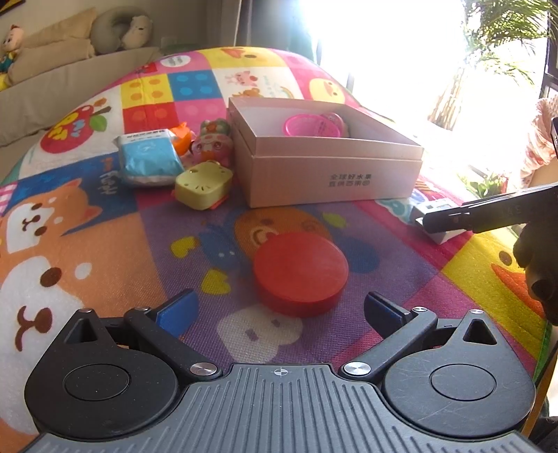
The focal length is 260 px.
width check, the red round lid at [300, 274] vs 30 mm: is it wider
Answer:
Yes
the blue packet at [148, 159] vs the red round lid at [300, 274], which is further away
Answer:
blue packet
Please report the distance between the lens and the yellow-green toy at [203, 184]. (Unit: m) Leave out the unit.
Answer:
0.216
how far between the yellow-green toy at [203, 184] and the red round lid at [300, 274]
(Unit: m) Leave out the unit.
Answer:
0.116
